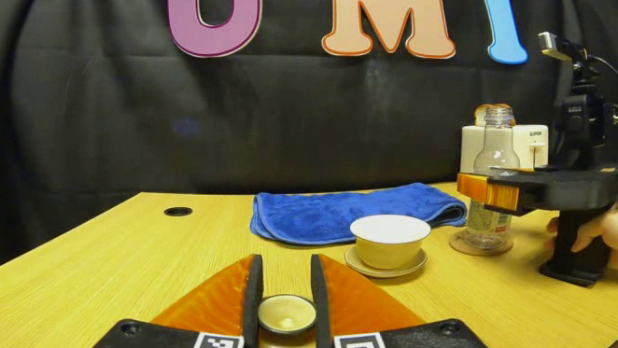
The distance from the camera to point (400,276) is 0.291 m.
From where the picture was taken, point (418,176) is about 0.673 m away.
Between point (47,238) and point (134,256), the one closer to the camera is point (134,256).
The distance from point (418,176) to point (400,276) is 0.429 m.
Looking through the camera, point (49,54) is about 0.437 m away.
In camera coordinates, point (276,213) has a depth of 0.441 m.
Looking through the camera, point (76,103) is about 0.499 m away.
The actual distance between point (47,238) and point (134,256) is close to 0.465 m.
